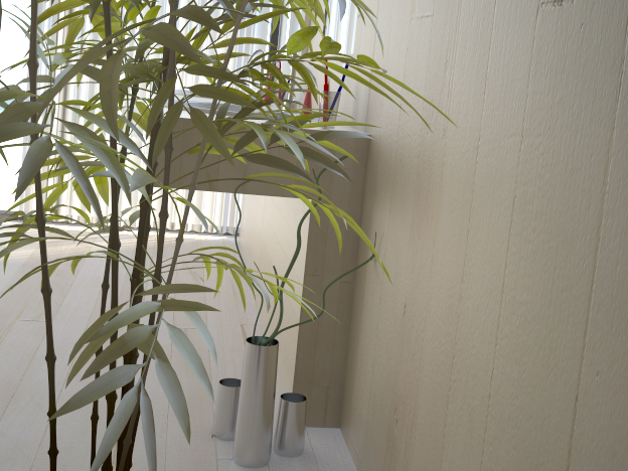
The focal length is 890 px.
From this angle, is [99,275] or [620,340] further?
[99,275]

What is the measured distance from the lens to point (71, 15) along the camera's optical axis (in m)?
1.07

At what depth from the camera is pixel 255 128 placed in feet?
3.16

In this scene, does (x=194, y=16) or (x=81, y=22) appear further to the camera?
(x=81, y=22)

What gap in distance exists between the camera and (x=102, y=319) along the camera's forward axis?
3.30ft

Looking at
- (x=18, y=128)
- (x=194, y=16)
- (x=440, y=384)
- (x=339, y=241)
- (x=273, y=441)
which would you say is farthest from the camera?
(x=273, y=441)

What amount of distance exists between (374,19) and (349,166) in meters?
0.39

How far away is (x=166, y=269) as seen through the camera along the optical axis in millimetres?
3956

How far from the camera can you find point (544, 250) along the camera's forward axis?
1.14 metres

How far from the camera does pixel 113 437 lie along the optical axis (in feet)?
2.72

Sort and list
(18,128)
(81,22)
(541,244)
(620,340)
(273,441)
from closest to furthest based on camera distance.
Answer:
(18,128) < (620,340) < (541,244) < (81,22) < (273,441)

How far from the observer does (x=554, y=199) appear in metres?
1.12

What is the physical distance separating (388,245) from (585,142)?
950 millimetres

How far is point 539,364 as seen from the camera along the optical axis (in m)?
1.14

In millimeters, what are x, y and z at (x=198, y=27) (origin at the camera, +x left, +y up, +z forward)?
(600, 1081, 4582)

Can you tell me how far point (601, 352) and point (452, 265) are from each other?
1.80 feet

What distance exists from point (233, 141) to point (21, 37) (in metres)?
14.1

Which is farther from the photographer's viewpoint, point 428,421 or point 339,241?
point 428,421

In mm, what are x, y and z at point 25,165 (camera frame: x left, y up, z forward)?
(271, 66, 838)

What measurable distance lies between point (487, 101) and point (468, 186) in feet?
0.49

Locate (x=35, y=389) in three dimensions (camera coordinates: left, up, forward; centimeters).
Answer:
(75, -41, 243)

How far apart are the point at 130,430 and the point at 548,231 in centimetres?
58

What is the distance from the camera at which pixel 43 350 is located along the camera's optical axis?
9.01 feet
